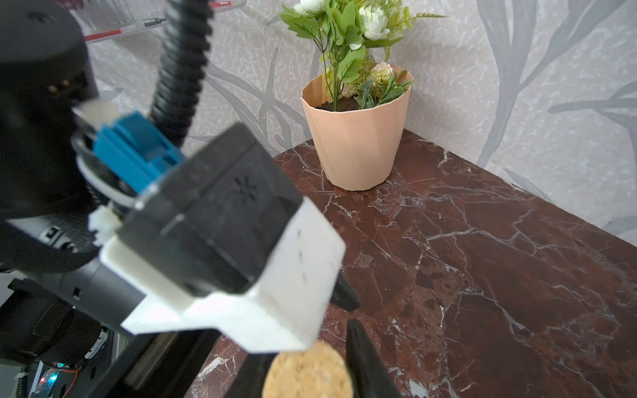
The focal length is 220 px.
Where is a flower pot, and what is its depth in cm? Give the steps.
Position in the image: (357, 137)
Endpoints: (310, 130), (399, 140)
Size in pixels = √((399 - 310)² + (140 - 130)²) = 90 px
Physical size ≈ 16.8 cm
Distance from the camera = focal length × physical size / size in pixels = 220 × 16.8 / 90 = 41.1 cm
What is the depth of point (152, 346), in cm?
9.5
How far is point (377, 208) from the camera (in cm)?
45.1
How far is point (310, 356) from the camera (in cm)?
6.4
